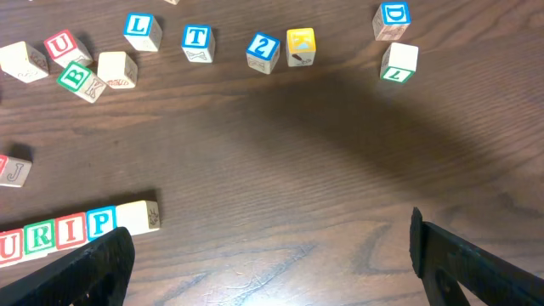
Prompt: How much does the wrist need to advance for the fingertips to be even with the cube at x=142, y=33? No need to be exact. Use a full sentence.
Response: Measured along the approach axis, the fingertips are short of the cube at x=142, y=33 by 27cm.

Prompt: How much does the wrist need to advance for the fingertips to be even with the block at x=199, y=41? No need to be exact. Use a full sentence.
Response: Measured along the approach axis, the fingertips are short of the block at x=199, y=41 by 26cm.

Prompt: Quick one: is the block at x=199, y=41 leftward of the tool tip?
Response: Yes

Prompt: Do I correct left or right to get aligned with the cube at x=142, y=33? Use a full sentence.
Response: The side of the gripper that the cube at x=142, y=33 is on is the left.

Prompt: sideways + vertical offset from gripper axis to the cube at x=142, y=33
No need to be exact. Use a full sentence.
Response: To line the gripper up with the cube at x=142, y=33 in its own frame, it should move 15cm to the left and 6cm up.

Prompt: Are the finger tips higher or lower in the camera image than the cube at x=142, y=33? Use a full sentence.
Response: In the camera image, the finger tips appear lower than the cube at x=142, y=33.

